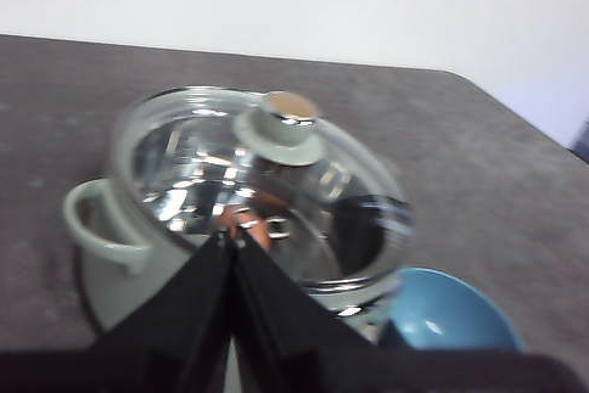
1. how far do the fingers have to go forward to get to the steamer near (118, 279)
0.192 meters
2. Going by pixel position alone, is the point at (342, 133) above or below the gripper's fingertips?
Above
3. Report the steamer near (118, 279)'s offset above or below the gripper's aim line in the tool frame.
Down 0.147 meters
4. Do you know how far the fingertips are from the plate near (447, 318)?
0.438 meters
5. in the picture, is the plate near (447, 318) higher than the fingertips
No
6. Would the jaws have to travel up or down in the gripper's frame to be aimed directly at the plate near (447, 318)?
Down
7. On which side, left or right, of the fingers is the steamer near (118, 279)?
Left
